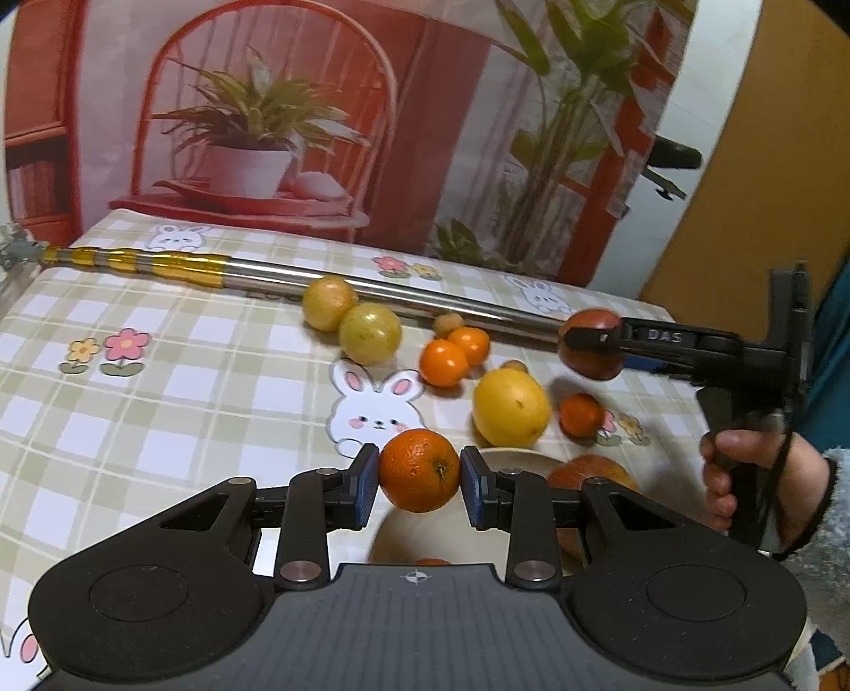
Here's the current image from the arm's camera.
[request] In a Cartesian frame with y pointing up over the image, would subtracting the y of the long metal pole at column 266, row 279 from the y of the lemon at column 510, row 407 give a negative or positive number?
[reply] negative
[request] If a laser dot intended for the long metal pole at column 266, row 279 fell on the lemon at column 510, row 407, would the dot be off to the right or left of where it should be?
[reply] right
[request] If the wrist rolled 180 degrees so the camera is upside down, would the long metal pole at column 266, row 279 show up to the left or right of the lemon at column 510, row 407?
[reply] right
